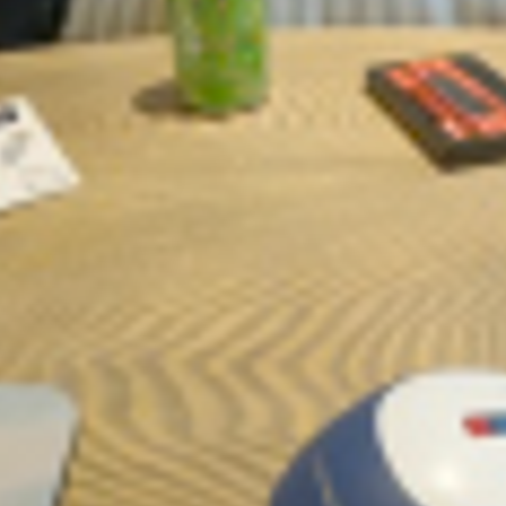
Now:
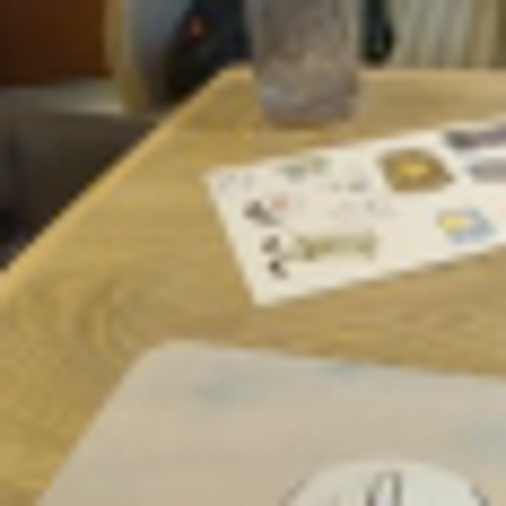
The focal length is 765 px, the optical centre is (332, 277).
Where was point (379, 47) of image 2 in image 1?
[51, 24]
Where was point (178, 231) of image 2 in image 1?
out of view
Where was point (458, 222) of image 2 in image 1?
out of view
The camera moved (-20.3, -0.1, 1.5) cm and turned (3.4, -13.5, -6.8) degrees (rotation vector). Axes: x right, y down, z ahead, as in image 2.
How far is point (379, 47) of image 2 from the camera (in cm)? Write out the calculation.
In image 1: (51, 24)
Lens distortion: too large to triangulate
Estimated depth ≈ 123.6 cm
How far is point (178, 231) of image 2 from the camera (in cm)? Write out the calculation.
In image 1: out of view, so can't triangulate
Estimated depth ≈ 41.6 cm
